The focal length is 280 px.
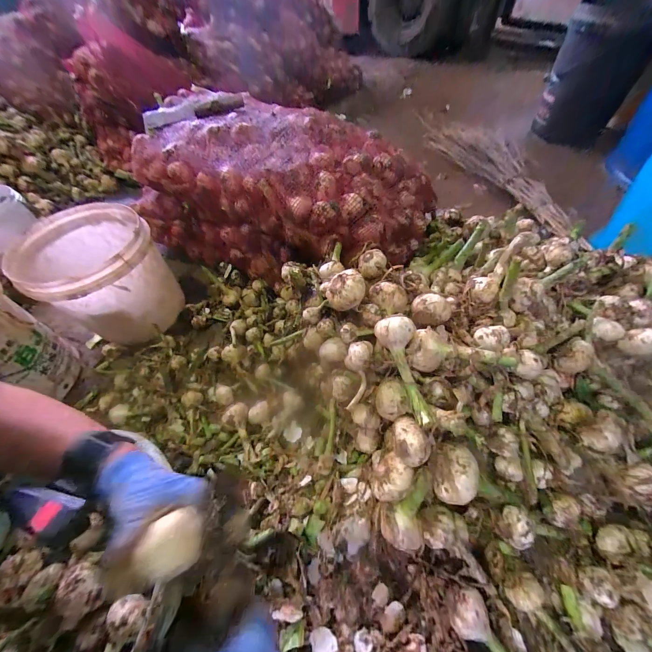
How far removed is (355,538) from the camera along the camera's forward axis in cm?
38.9

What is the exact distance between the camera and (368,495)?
0.43 meters

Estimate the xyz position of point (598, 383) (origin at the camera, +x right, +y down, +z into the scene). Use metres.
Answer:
(0.441, 0.092, 0.445)

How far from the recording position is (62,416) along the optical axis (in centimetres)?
28.8

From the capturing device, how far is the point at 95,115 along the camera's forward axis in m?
1.14

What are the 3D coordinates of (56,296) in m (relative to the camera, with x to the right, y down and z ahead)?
(-0.488, -0.053, 0.498)

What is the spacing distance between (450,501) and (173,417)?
0.50 meters

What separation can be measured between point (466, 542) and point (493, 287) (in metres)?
0.36

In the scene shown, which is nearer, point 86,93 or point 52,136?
point 86,93

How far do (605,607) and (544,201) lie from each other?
0.88 metres

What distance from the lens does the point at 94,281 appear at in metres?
0.50

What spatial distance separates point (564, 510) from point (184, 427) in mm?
626

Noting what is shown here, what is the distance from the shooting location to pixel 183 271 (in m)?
0.85

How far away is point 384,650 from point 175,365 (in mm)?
576

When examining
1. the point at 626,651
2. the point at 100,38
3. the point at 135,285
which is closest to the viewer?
the point at 626,651

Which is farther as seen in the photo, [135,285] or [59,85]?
[59,85]

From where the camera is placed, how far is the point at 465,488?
31.8 centimetres

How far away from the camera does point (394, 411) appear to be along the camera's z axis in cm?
38.5

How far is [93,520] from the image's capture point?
40.3cm

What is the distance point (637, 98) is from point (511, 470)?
183.1 cm

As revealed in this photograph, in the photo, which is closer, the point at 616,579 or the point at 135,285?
the point at 616,579

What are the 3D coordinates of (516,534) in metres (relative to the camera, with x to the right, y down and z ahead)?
(0.230, 0.252, 0.333)

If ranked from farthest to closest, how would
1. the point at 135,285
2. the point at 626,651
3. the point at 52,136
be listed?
the point at 52,136, the point at 135,285, the point at 626,651
